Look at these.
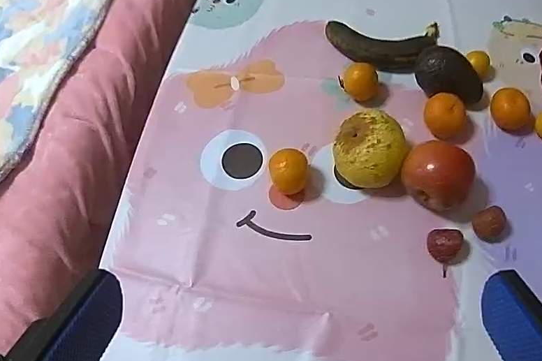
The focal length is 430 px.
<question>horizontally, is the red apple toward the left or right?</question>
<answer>Right.</answer>
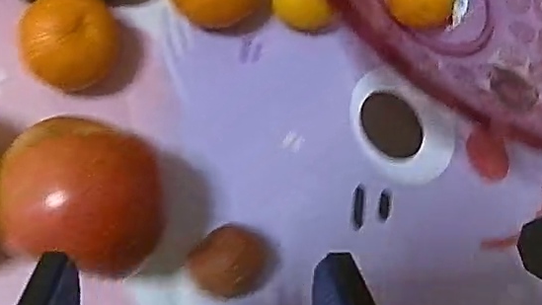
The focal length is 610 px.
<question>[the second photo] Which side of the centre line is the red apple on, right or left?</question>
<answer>Left.</answer>
